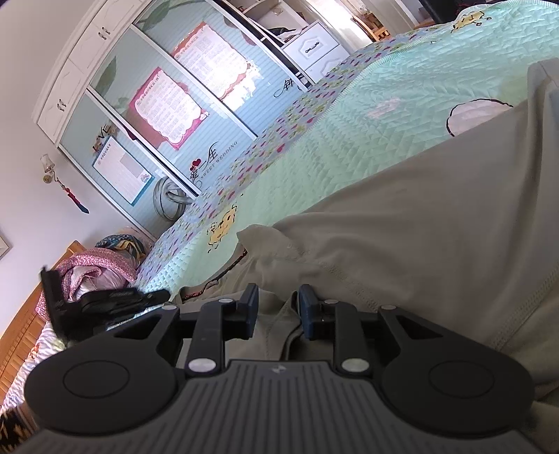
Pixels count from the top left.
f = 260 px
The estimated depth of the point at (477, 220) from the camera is 0.10 m.
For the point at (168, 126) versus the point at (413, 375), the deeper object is the point at (168, 126).
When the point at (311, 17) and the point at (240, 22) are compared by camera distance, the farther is the point at (311, 17).
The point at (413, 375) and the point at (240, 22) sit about 2.20 m from each other.
